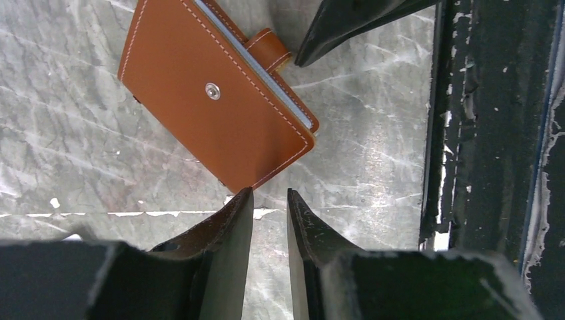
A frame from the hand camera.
gripper tip distance to the card holder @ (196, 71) ... 7.1 cm.
